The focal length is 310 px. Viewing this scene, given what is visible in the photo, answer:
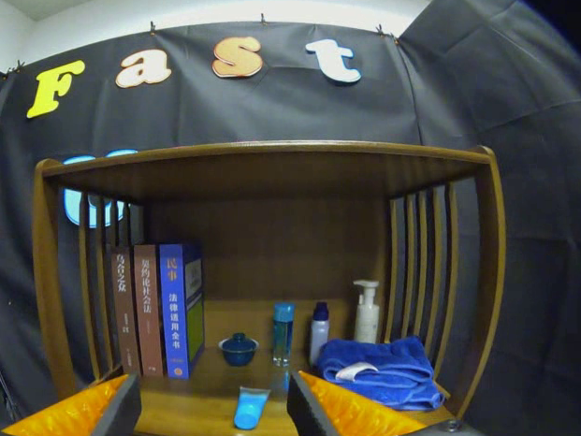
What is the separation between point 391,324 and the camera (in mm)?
568

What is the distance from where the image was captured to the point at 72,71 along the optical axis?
96.3 centimetres

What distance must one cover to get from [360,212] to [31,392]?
144.8 centimetres

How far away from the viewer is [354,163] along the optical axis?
373 mm

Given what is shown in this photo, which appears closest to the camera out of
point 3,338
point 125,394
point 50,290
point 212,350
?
point 125,394

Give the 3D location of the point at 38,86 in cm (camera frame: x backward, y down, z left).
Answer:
(-93.0, -77.2, 106.6)

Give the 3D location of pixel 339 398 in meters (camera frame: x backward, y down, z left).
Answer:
(-0.109, 0.085, -0.026)

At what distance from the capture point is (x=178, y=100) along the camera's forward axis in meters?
0.99

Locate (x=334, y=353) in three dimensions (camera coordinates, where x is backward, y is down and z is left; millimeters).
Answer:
(-389, 211, -71)

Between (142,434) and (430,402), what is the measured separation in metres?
0.37

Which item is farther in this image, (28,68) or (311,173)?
(28,68)

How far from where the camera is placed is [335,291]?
602mm

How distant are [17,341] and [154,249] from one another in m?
1.04

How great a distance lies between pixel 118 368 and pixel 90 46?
1528 mm

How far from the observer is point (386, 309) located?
0.58 metres

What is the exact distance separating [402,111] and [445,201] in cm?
82.1

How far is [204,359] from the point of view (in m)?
0.49

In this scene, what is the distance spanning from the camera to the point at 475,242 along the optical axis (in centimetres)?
85.0

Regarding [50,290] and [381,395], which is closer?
[50,290]

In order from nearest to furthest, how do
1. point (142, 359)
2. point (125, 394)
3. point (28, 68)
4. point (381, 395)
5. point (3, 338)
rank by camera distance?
point (125, 394) → point (381, 395) → point (142, 359) → point (3, 338) → point (28, 68)

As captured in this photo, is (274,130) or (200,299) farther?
(274,130)

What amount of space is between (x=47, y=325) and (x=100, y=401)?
0.831 ft

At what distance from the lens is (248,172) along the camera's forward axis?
1.309 ft
